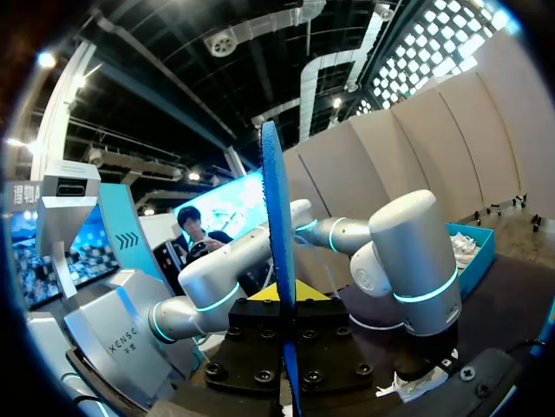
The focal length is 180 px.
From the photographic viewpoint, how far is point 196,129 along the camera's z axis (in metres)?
3.92

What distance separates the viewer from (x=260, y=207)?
1.92 metres

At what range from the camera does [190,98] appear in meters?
3.27

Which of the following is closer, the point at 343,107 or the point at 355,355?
the point at 355,355

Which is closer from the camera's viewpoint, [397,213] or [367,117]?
[397,213]

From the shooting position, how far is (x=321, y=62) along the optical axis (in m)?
3.31

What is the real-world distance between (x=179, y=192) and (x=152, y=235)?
11.725 ft

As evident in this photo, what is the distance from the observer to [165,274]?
2.17 meters

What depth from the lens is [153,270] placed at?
1865mm

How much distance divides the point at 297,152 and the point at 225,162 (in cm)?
459.0

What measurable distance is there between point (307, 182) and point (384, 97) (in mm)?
4568

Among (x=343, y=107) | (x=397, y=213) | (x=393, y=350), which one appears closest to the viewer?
(x=397, y=213)

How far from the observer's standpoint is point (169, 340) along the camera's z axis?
12.82 inches

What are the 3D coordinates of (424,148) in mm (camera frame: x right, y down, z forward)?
(1714, -825, 1751)

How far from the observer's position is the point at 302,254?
2139mm

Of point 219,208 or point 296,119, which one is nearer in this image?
point 219,208

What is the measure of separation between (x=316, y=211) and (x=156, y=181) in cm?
563.4

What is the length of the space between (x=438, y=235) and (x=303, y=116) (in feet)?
20.22

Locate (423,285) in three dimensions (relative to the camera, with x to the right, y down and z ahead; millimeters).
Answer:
(148, 79, 151)

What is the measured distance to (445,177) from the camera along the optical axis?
1.69m

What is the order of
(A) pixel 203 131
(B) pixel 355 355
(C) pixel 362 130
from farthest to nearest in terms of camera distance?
(A) pixel 203 131 > (C) pixel 362 130 > (B) pixel 355 355

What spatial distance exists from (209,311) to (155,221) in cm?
331.0

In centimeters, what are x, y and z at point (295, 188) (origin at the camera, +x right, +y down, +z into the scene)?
(6.2, -28.9, 203.2)
